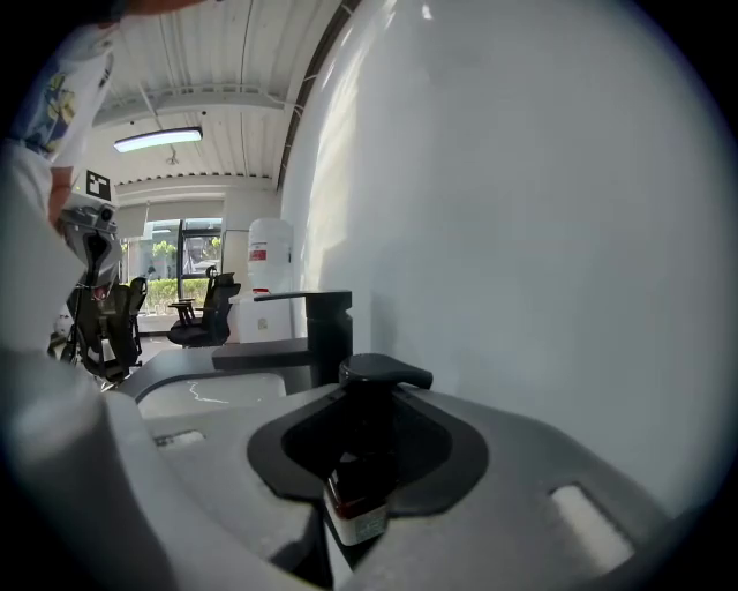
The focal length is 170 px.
1. I'd like the distance from the camera to pixel (x=231, y=262). Reply in plain English.
2.32 m.
2. Depth comparison between pixel (x=231, y=163) and pixel (x=256, y=244): which is farther? Reply in plain English.
Pixel (x=231, y=163) is further.
3. how far away is pixel (x=230, y=373) from the camera in this shot
Reply in plain English.
I'd say 0.30 m.
4. Which is nearer in depth, pixel (x=496, y=256) or pixel (x=232, y=251)? Reply in plain English.
Pixel (x=496, y=256) is closer.
5. How far away from the viewer does pixel (x=231, y=211) sit? Reply in plain English.
Roughly 2.37 m.
6. how far between pixel (x=496, y=256) and pixel (x=231, y=163)
Reply in plain English.
About 3.65 m, straight-line.
7. Report the point-to-point distance between pixel (x=256, y=244) and pixel (x=231, y=211). Reply in plain English.
roughly 2.63 m
8. distance from pixel (x=230, y=373) to pixel (x=232, y=251)? Reply in plain English.
Around 2.95 m, point to point.
